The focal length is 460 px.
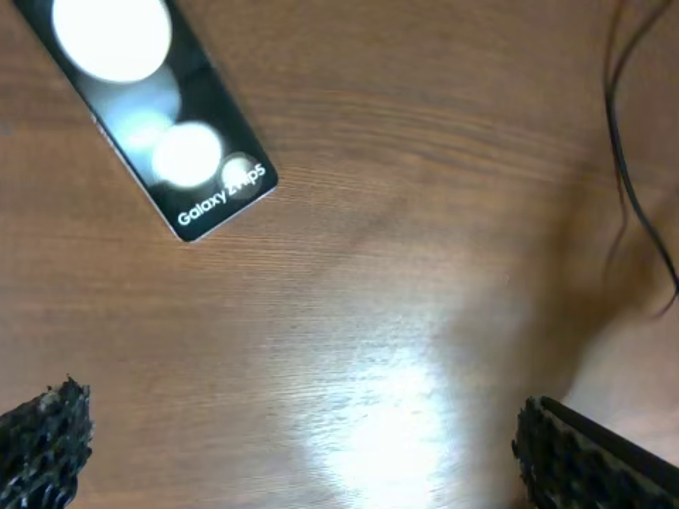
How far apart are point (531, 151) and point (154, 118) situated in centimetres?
28.0

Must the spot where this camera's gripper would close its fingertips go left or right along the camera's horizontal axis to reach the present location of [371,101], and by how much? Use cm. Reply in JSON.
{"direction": "right", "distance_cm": 2.7}

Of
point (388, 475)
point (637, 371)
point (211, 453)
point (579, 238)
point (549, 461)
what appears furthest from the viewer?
point (637, 371)

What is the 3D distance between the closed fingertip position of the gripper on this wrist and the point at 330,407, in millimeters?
255

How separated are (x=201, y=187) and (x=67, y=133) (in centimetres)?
7.6

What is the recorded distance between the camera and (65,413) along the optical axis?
83mm

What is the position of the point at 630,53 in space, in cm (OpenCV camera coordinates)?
(24.2, -16.8, 39.5)

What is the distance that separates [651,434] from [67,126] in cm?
62.2

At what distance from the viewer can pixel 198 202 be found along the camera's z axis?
10.61 inches

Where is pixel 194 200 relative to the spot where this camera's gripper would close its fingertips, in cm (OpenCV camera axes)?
(-8.0, -6.6, 17.3)

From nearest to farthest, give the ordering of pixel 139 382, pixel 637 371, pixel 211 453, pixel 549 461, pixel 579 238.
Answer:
pixel 549 461
pixel 139 382
pixel 211 453
pixel 579 238
pixel 637 371

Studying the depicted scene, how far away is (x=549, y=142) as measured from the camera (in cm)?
37.6

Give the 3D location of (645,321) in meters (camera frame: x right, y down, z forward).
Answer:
(0.305, 0.067, 0.473)

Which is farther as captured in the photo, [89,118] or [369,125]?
[369,125]

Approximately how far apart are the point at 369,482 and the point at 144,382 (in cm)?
20.0

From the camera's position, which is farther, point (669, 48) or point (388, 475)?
point (669, 48)

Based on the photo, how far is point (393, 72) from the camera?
309mm

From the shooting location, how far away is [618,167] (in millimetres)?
415

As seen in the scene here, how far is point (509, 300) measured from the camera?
39.0 cm

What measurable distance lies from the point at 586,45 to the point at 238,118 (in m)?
0.289

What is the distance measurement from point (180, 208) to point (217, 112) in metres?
0.060

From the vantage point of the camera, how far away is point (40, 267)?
242 millimetres

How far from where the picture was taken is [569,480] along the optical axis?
84 mm

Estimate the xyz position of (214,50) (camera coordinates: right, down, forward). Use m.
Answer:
(-0.072, -0.118, 0.260)

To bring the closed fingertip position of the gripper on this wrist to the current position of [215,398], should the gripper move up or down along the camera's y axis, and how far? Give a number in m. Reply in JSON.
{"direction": "down", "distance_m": 0.061}

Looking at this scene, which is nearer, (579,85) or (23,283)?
(23,283)

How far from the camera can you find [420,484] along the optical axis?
39.1 cm
